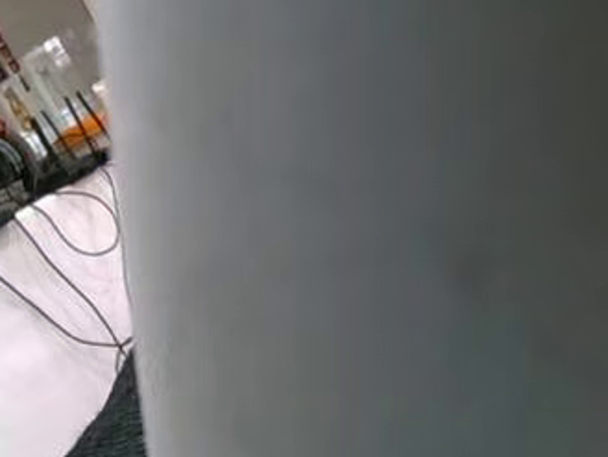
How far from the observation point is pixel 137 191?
0.198 ft

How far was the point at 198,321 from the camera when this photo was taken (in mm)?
58

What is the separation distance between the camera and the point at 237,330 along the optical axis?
0.06 metres

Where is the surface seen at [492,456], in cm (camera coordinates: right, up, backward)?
(1.4, -1.6, -5.4)

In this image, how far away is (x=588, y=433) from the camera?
0.173 feet

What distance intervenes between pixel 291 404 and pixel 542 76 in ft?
0.10

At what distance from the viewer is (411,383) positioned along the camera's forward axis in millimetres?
53

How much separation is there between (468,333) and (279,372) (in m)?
0.01

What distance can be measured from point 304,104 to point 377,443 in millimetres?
25

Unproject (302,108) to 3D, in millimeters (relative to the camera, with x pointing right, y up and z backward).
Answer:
(0, 8, -49)

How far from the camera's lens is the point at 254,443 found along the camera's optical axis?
0.06 m

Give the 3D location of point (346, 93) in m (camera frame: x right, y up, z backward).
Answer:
(0.003, 0.009, -0.048)

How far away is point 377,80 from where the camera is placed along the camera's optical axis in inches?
1.88

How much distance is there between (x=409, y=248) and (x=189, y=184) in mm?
17

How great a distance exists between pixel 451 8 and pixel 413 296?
1.9 centimetres

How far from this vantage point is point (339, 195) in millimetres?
50

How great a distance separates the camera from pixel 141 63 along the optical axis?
5.6 centimetres
